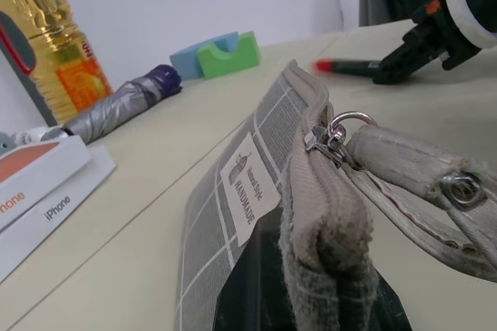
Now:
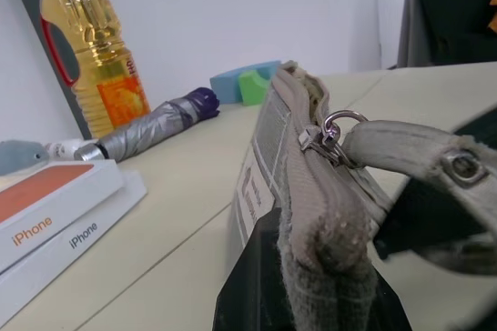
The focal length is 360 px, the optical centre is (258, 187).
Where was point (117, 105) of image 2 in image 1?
[79, 88]
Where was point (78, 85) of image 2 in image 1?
[36, 73]
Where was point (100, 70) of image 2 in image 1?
[56, 55]
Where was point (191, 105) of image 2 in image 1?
[153, 82]
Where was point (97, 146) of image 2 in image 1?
[63, 130]
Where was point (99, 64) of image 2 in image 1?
[54, 49]
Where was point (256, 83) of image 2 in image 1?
[215, 56]
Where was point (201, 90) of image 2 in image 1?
[162, 67]
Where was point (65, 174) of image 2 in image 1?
[33, 153]
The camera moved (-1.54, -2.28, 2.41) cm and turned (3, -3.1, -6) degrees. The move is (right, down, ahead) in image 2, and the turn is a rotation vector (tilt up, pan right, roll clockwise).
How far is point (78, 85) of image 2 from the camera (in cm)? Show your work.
Match in image 1: (36, 73)
Lens distortion: small
Corrected for the turn = (36, 73) rotated by (-3, 3.1, 6) degrees = (77, 76)
Disparity in y = 76 - 85 = -9 px, too small to triangulate
Depth by eye: about 51.4 cm
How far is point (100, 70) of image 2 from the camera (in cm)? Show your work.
Match in image 1: (56, 55)
Lens distortion: small
Corrected for the turn = (56, 55) rotated by (-3, 3.1, 6) degrees = (97, 61)
Disparity in y = 61 - 70 = -9 px, too small to triangulate
Depth by eye: about 50.3 cm
